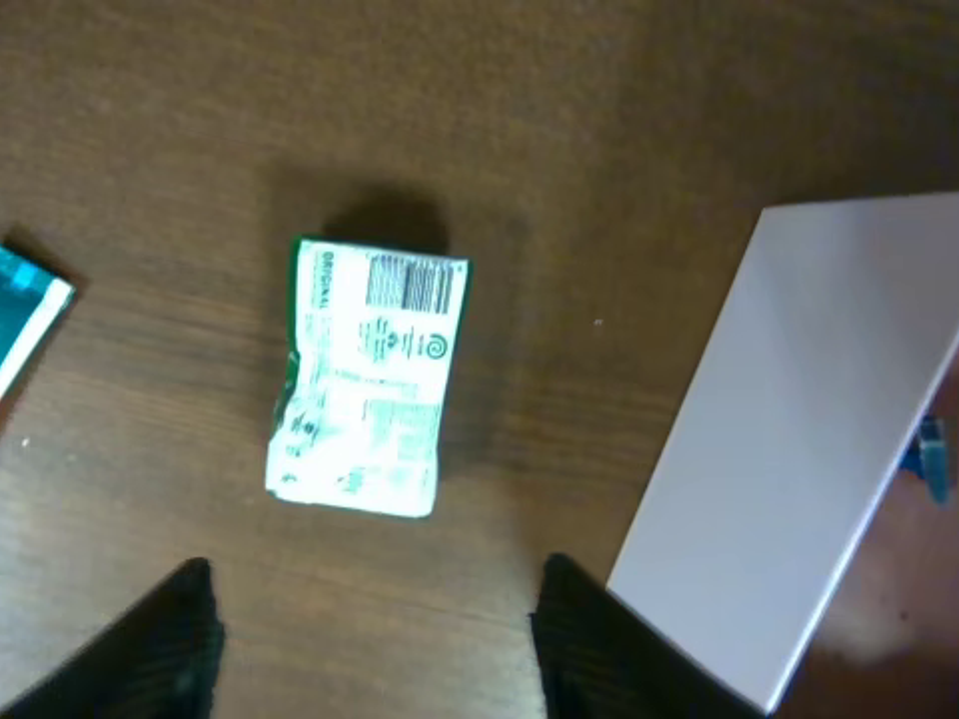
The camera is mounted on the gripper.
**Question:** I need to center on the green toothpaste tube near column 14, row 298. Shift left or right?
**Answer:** left

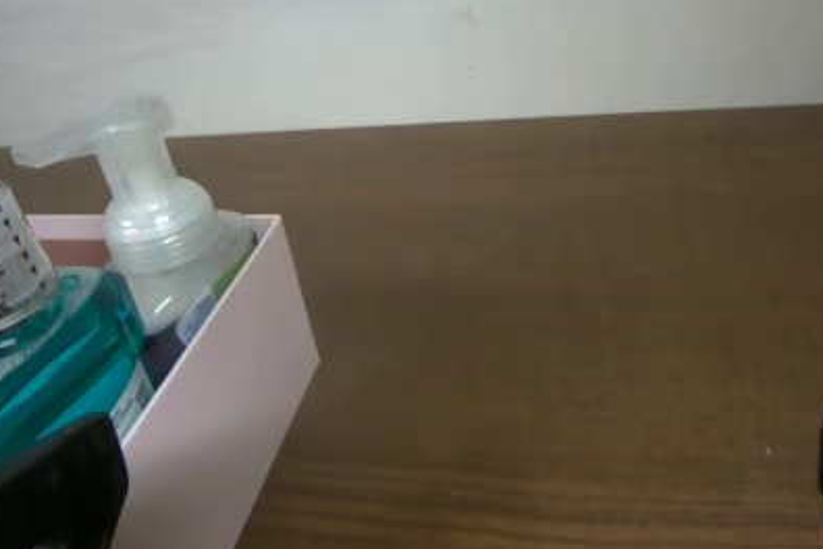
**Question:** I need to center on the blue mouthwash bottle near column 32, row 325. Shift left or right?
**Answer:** left

